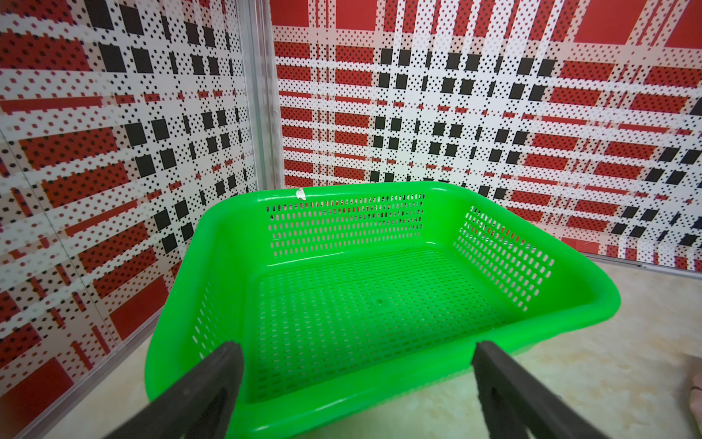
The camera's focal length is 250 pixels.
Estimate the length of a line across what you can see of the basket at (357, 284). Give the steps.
True size ≈ 37.9 cm
Edge pixels: (147, 359), (523, 219)
Size in pixels = √((523 − 147)² + (359 − 219)²) = 401 px
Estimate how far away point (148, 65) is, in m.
0.279
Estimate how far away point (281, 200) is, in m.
0.331
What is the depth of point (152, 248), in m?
0.320
